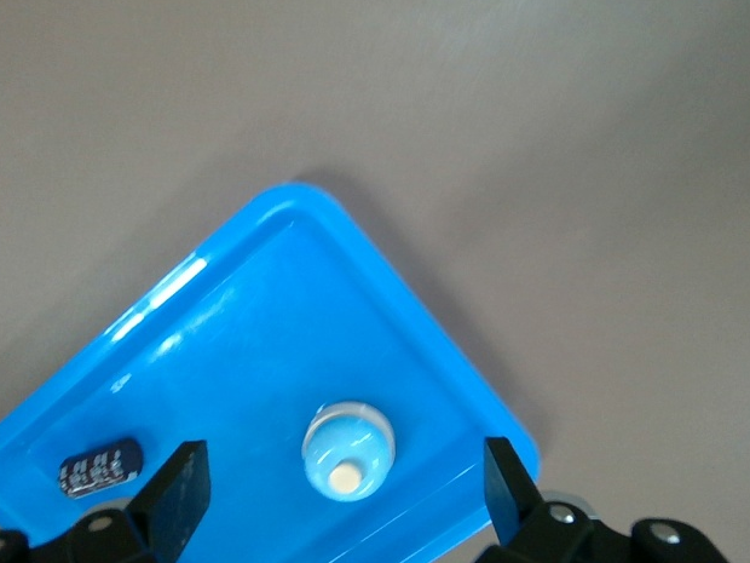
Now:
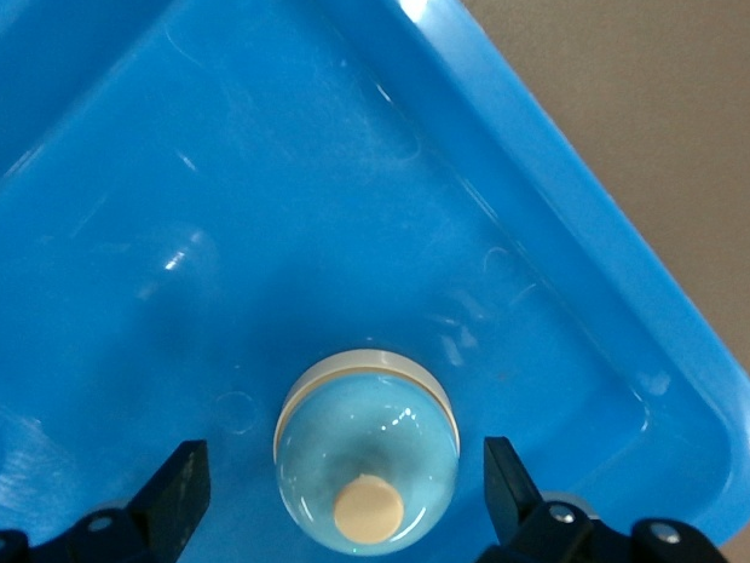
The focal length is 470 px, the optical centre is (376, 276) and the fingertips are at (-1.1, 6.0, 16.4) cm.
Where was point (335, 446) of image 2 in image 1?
[332, 448]
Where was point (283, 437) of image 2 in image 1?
[309, 443]
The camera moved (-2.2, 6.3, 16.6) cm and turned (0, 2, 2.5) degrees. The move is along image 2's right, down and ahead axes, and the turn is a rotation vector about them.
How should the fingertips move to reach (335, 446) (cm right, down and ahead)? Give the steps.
In image 1: (332, 448)
Lens distortion: small, but there's too little parallax to triangulate reliably
Depth ~ 13.8 cm
Right of the camera = (x - centre x) * depth / focal length = (335 - 376) * 13.8 / 470 = -1.2 cm
Down from the camera = (y - centre y) * depth / focal length = (446 - 276) * 13.8 / 470 = 5.0 cm
From the fingertips = (right, down, depth) - fingertips = (-1.2, 5.0, 13.8) - (-1.1, 6.0, 16.4) = (-0.1, -1.0, -2.6) cm
Between the fingers? maybe
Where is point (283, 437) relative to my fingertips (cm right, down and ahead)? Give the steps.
In image 1: (309, 443)
Lens distortion: small, but there's too little parallax to triangulate reliably
Depth ~ 14.7 cm
Right of the camera = (x - centre x) * depth / focal length = (283 - 376) * 14.7 / 470 = -2.9 cm
Down from the camera = (y - centre y) * depth / focal length = (437 - 276) * 14.7 / 470 = 5.0 cm
From the fingertips = (right, down, depth) - fingertips = (-2.9, 5.0, 14.7) - (-1.1, 6.0, 16.4) = (-1.8, -1.0, -1.7) cm
Between the fingers? maybe
